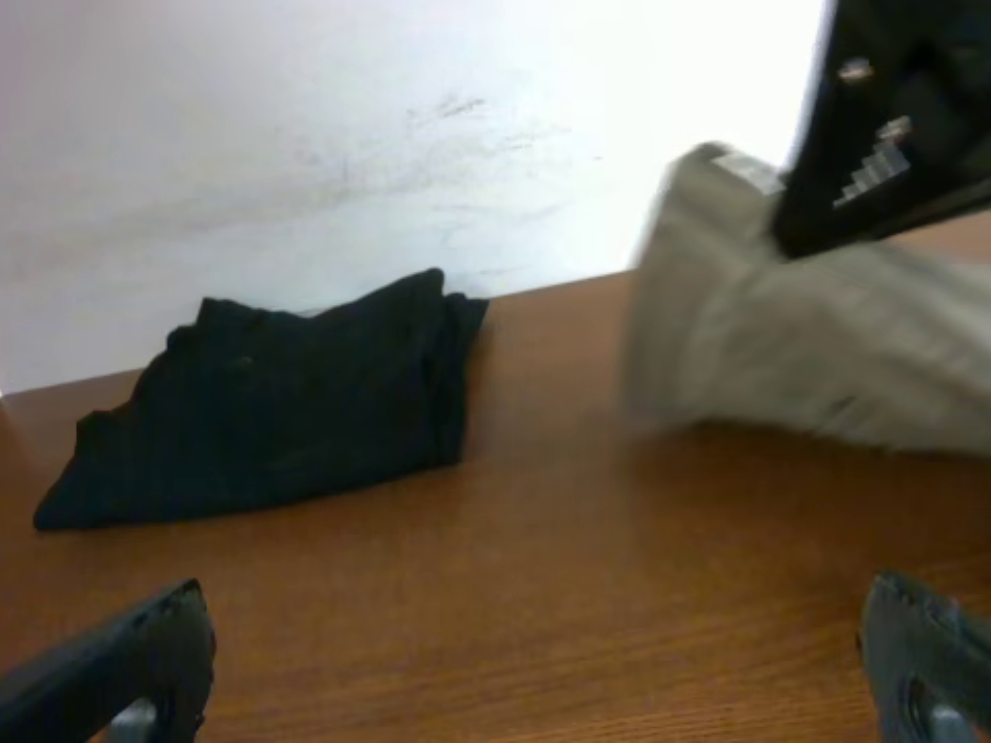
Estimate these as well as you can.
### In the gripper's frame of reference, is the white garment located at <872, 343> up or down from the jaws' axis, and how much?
0.045 m down

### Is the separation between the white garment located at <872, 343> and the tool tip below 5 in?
Nope

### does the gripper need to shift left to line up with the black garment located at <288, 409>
Yep

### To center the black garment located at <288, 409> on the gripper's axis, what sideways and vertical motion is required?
0.183 m to the left, then 0.163 m down

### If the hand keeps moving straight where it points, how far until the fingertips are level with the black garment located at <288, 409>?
0.351 m

